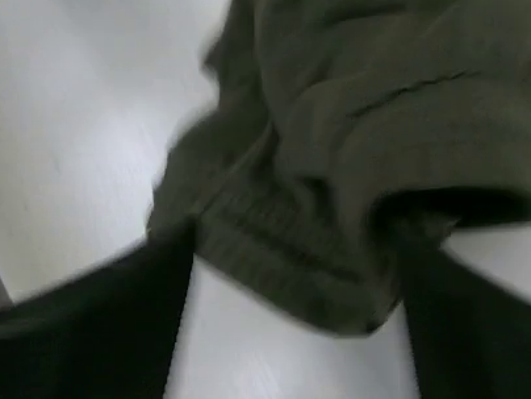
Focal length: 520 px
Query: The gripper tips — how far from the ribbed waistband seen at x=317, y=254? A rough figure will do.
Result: 12 cm
